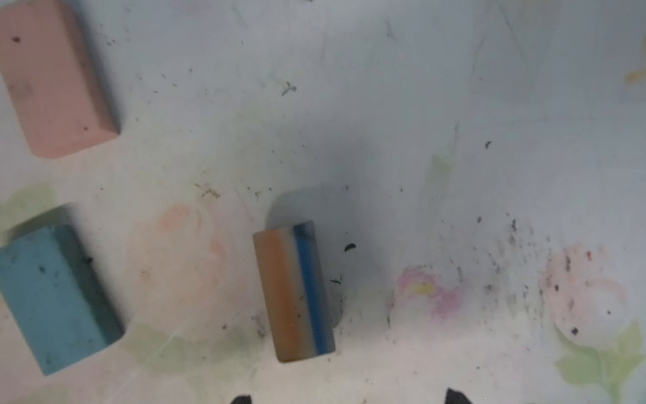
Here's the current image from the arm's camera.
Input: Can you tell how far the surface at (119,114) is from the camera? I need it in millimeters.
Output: Measured from the camera, the surface at (119,114) is 125 millimeters away.
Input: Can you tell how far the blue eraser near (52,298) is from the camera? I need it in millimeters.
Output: Measured from the camera, the blue eraser near (52,298) is 116 millimeters away.
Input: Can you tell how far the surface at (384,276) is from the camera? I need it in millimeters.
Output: Measured from the camera, the surface at (384,276) is 126 millimeters away.
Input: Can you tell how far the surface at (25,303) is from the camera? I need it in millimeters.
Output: Measured from the camera, the surface at (25,303) is 116 millimeters away.
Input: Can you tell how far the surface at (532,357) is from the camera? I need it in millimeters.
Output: Measured from the camera, the surface at (532,357) is 127 millimeters away.
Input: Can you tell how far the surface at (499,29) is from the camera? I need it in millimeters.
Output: Measured from the camera, the surface at (499,29) is 126 millimeters away.
